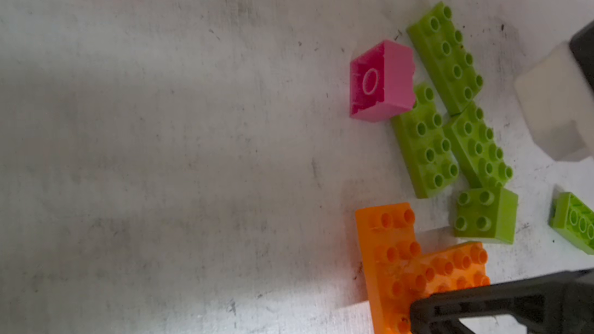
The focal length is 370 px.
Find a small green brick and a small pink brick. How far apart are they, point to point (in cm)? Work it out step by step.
Small green brick: at (420, 133), depth: about 22.4 cm
Small pink brick: at (383, 70), depth: about 18.6 cm
Difference in the image plane: about 3.7 cm
Depth difference = 22.4 - 18.6 = 3.8 cm
Total distance = sqrt(difference in the image plane^2 + depth difference^2) = sqrt(3.7^2 + 3.8^2) = 5.3 cm
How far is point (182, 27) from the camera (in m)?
0.17
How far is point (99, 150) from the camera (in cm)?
14.7
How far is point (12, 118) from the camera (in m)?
0.13
